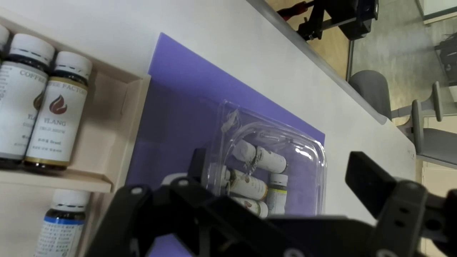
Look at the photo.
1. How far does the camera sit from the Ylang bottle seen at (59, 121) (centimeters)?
From the viewpoint of this photo, the Ylang bottle seen at (59, 121) is 16.7 centimeters away.
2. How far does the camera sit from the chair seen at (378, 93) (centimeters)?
From the viewpoint of this photo, the chair seen at (378, 93) is 155.0 centimeters away.
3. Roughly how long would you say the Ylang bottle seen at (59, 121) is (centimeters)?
In real life, the Ylang bottle seen at (59, 121) is about 7.7 centimeters long.
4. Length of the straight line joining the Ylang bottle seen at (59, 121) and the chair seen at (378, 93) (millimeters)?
The straight-line distance between the Ylang bottle seen at (59, 121) and the chair seen at (378, 93) is 1715 millimeters.
